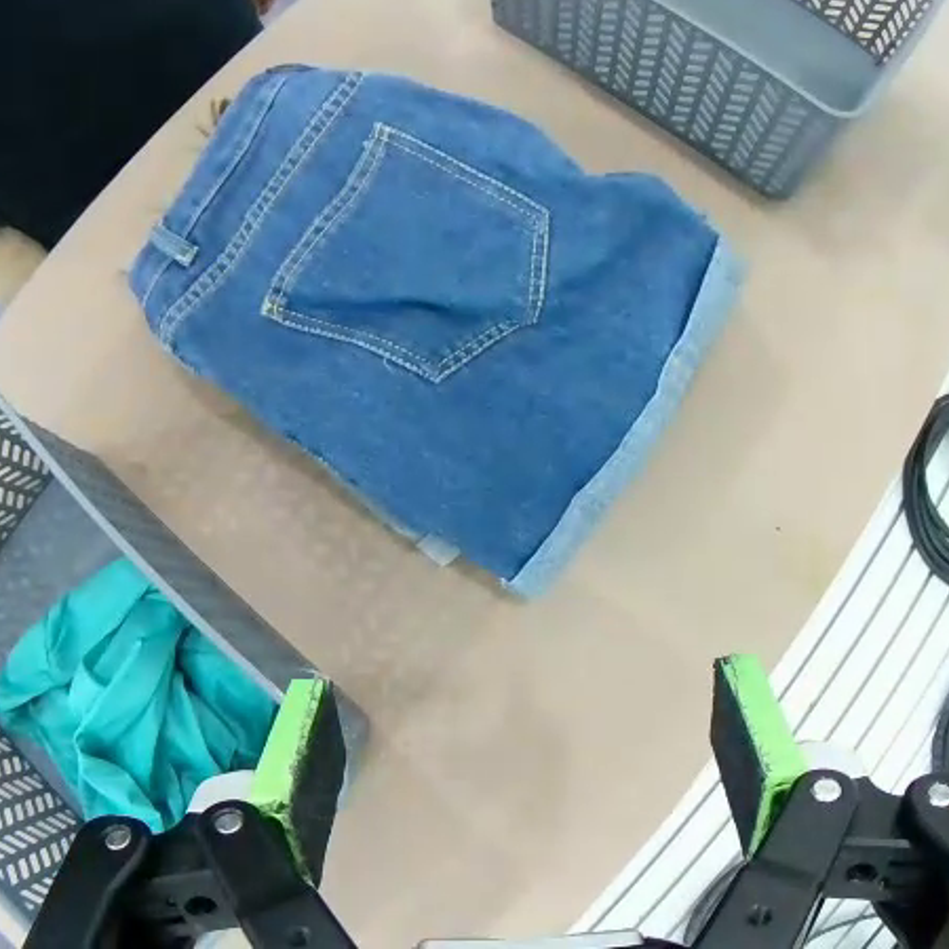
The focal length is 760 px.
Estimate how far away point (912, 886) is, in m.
0.084
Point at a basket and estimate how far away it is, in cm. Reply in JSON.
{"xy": [730, 57], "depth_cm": 40.9}
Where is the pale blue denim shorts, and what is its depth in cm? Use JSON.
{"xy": [473, 321], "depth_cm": 40.2}
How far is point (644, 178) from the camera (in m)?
0.421
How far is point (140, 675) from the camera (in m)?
0.364
